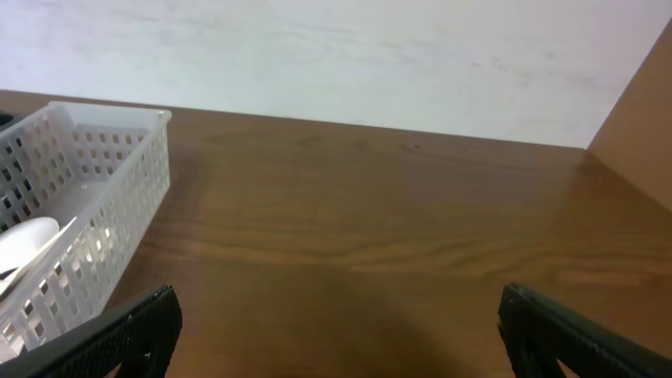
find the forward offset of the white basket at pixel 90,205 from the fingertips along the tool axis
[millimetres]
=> 131 mm.
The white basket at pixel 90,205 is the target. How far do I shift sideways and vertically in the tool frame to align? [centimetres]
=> Left: 16.5 cm / down: 3.5 cm.
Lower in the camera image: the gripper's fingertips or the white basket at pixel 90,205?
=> The gripper's fingertips.
